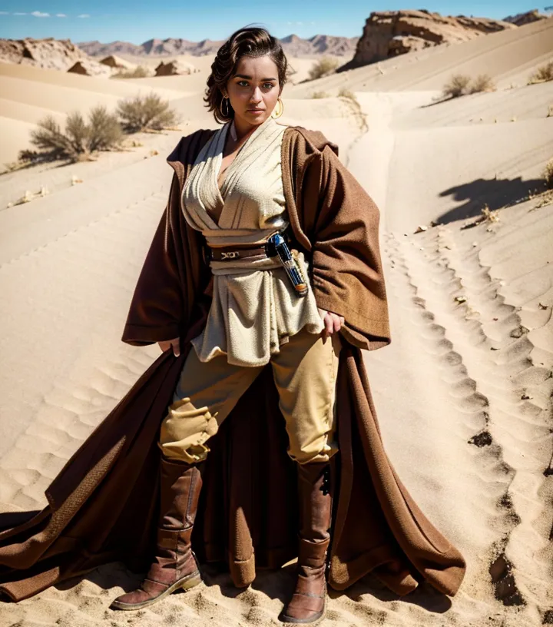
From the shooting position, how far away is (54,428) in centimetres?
418

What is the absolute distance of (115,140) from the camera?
12828mm

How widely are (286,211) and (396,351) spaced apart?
263cm

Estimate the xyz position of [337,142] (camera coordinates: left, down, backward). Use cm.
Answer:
(-115, -321, -1246)

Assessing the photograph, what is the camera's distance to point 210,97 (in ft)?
8.46

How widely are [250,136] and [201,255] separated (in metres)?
0.49

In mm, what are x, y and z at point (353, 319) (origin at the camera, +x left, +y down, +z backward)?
(-281, 21, -2412)

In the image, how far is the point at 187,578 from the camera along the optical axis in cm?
259

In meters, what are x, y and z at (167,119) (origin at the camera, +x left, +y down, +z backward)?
(2.46, -4.38, -14.98)

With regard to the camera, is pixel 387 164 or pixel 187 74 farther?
pixel 187 74

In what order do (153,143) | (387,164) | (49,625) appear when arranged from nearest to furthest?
(49,625) → (387,164) → (153,143)

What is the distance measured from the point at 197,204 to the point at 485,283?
13.2ft

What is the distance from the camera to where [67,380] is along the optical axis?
4758 mm

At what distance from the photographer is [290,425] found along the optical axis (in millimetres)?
2396

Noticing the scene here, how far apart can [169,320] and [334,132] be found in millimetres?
11840

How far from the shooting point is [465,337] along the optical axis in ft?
16.0

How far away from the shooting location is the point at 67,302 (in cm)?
602

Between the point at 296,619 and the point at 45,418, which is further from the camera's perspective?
the point at 45,418

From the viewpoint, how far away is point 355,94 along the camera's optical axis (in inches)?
843

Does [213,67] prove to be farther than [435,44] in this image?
No

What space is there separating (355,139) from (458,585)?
11325 millimetres

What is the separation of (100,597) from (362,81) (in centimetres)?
3013

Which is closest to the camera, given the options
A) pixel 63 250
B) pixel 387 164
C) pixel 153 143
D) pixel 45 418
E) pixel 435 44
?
pixel 45 418
